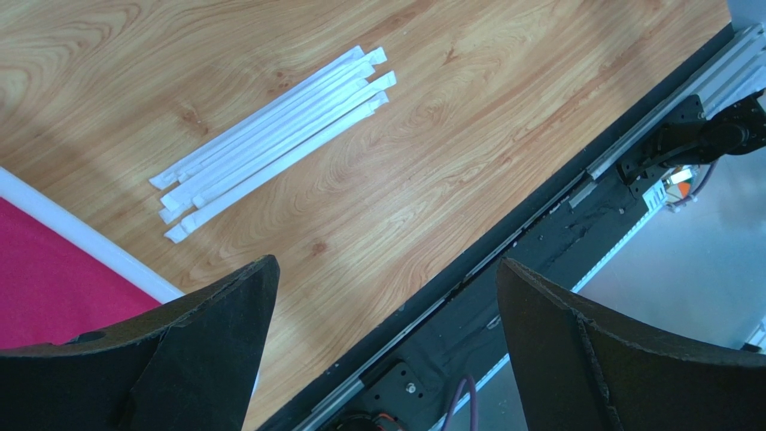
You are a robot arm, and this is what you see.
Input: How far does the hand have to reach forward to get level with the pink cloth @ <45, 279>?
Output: Approx. 4.9 cm
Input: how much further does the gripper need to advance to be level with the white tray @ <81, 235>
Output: Approx. 6.5 cm
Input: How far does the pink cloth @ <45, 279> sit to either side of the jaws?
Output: 22.6 cm left
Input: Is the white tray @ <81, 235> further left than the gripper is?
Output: Yes
